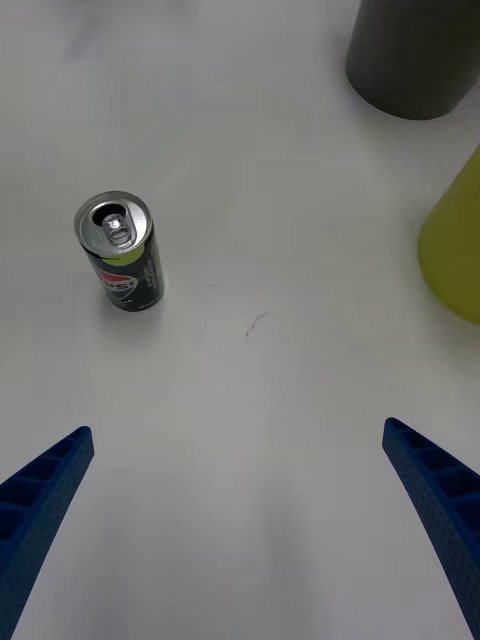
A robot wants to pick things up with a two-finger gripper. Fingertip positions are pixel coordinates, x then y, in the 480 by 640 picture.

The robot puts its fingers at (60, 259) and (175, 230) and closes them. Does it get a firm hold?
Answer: Yes

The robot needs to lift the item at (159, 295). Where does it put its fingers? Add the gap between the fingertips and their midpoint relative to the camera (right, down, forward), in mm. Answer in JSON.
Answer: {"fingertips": [[70, 258], [168, 233]], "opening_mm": 73, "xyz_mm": [-85, -57, 289]}

